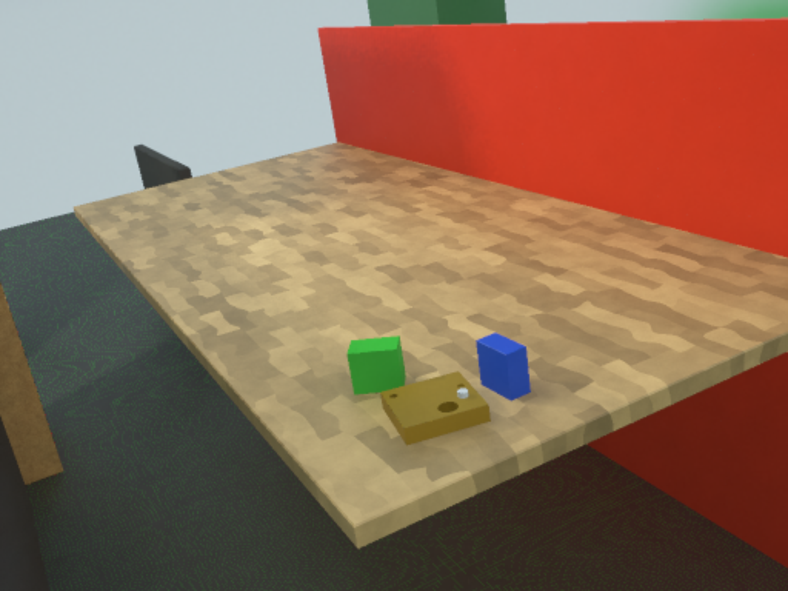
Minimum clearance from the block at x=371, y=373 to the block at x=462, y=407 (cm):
3.1 centimeters
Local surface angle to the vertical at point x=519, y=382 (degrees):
0°
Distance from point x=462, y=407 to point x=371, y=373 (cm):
15.6 centimeters
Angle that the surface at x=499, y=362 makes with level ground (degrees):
89°
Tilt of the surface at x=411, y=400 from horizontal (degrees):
0°
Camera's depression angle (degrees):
21°
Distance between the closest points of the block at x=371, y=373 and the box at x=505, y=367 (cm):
10.3 centimeters
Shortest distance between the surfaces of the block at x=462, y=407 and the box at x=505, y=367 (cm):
2.5 centimeters
